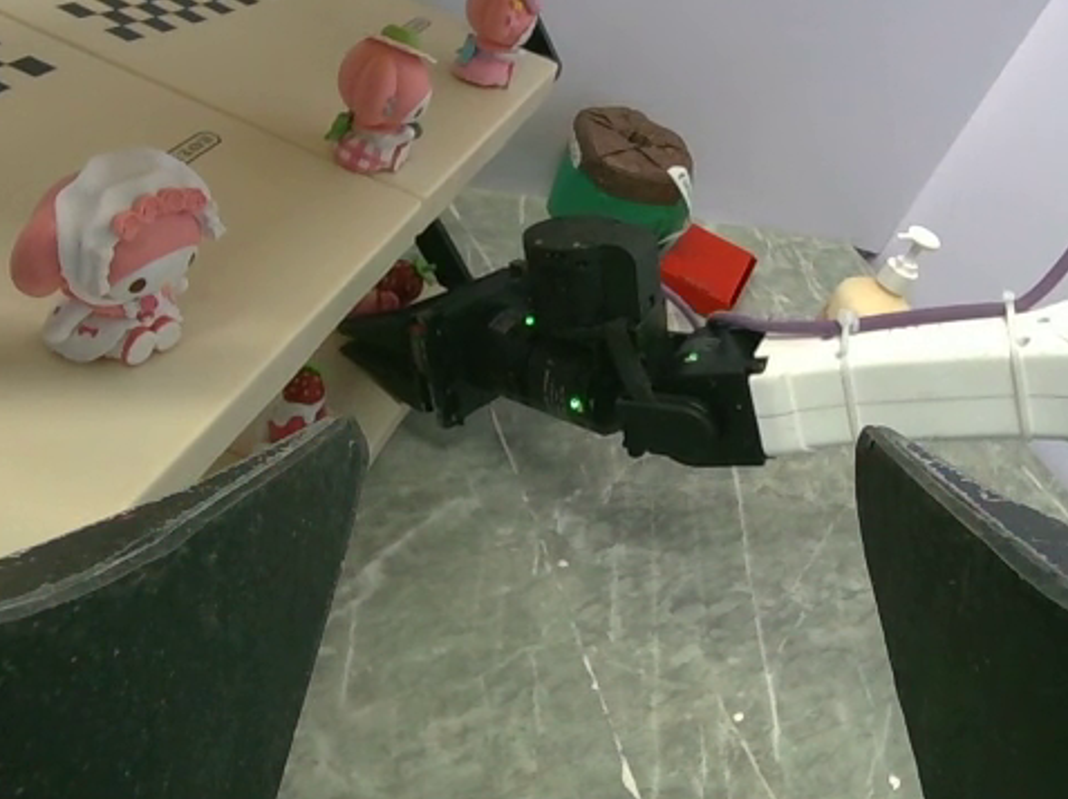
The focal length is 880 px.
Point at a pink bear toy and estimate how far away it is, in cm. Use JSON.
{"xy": [113, 236], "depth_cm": 22.9}
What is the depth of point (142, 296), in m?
0.254
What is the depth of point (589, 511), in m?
0.612
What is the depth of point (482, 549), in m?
0.551
